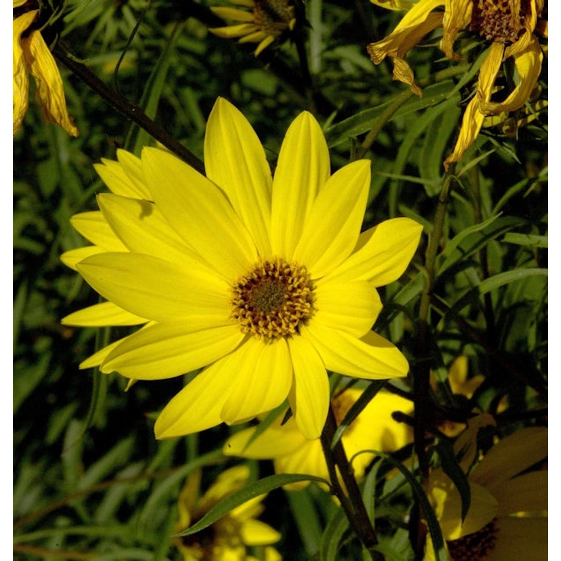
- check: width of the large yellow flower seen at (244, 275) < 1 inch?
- no
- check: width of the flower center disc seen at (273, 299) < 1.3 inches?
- yes
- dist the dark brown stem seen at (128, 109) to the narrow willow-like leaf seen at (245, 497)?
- Somewhere around 3.0 inches.
